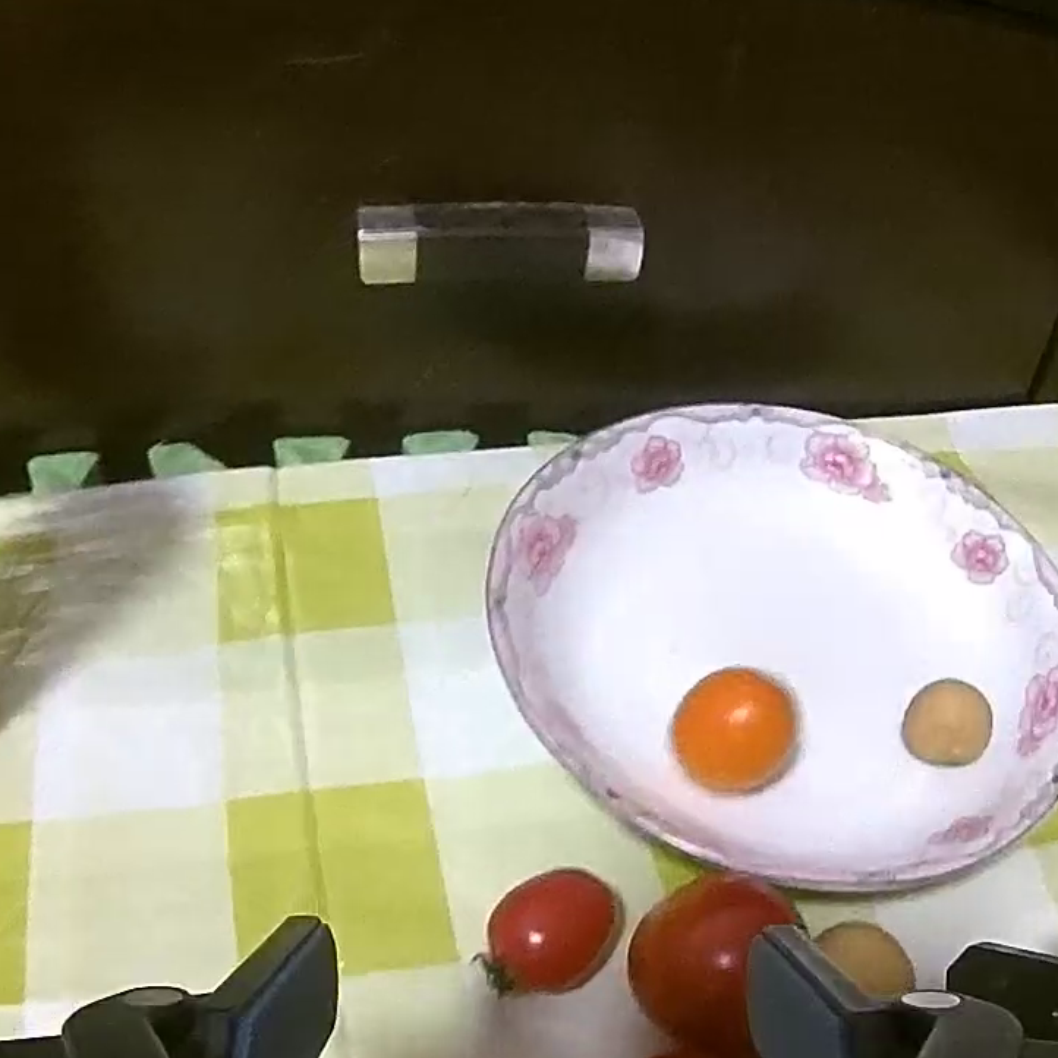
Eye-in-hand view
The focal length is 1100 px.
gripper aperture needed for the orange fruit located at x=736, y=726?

0.033 m

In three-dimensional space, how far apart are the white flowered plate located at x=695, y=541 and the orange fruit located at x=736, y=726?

0.091 m

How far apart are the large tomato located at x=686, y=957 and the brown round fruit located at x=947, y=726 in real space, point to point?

0.109 m

